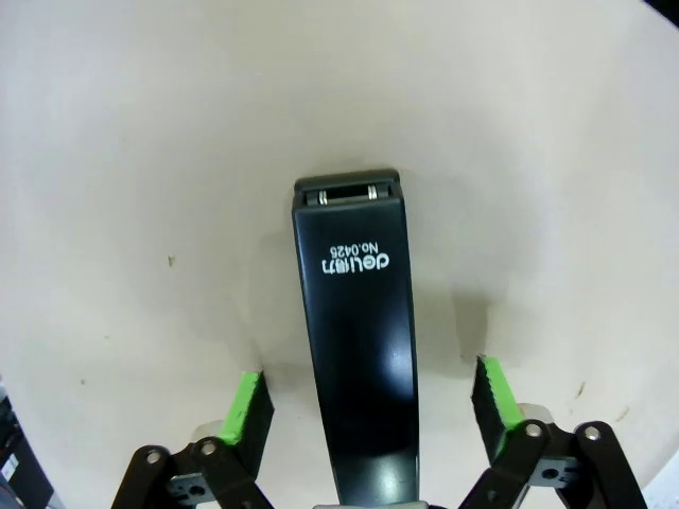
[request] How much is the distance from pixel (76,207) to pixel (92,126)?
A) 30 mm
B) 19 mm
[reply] A)
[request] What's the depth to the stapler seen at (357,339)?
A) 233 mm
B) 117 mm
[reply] B)
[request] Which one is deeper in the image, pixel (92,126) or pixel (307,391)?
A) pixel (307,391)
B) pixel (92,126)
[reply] A)
